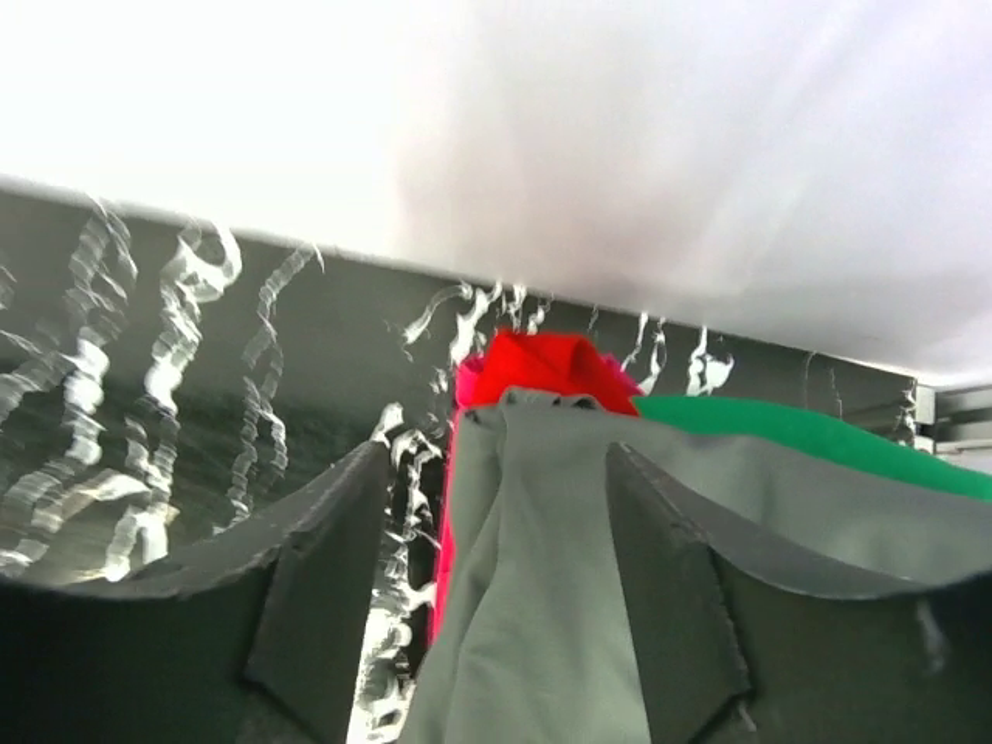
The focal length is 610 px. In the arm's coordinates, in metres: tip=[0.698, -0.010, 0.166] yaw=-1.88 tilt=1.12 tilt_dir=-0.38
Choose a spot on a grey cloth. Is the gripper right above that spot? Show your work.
Grey cloth: pixel (529, 662)
Spot straight below the gripper: (466, 481)
Offset right in the picture ≈ 0.021 m
Offset up in the picture ≈ -0.062 m
Picture right, in the arm's axes = (cos(yaw), sin(yaw)) = (cos(-1.88), sin(-1.88)) = (-0.304, -0.953)
Picture up, in the arm's axes = (-sin(yaw), cos(yaw)) = (0.953, -0.304)
Move = offset right × picture right + offset up × picture up = 0.021 × (-0.304, -0.953) + (-0.062) × (0.953, -0.304) = (-0.065, -0.001) m
Goal = tip + move = (0.698, -0.010) + (-0.065, -0.001) = (0.633, -0.011) m
Distance to move = √((-0.065)² + (-0.001)²) = 0.065 m
Lined up (within 0.02 m)? 0.065 ≥ 0.02, so no
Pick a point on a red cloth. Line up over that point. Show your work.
Red cloth: pixel (552, 363)
Spot straight below the gripper: (466, 481)
Offset right in the picture ≈ 0.037 m
Offset up in the picture ≈ 0.050 m
Picture right, in the arm's axes = (cos(yaw), sin(yaw)) = (cos(-1.88), sin(-1.88)) = (-0.304, -0.953)
Picture up, in the arm's axes = (-sin(yaw), cos(yaw)) = (0.953, -0.304)
Move = offset right × picture right + offset up × picture up = 0.037 × (-0.304, -0.953) + 0.050 × (0.953, -0.304) = (0.036, -0.050) m
Goal = tip + move = (0.698, -0.010) + (0.036, -0.050) = (0.734, -0.060) m
Distance to move = √(0.036² + (-0.050)²) = 0.062 m
Lined up already (within 0.02 m)? 0.062 ≥ 0.02, so no
